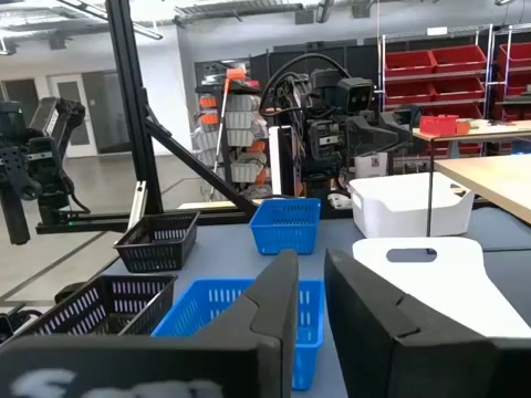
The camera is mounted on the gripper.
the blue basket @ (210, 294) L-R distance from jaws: 8.7 cm left
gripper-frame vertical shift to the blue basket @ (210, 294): 19.3 cm down
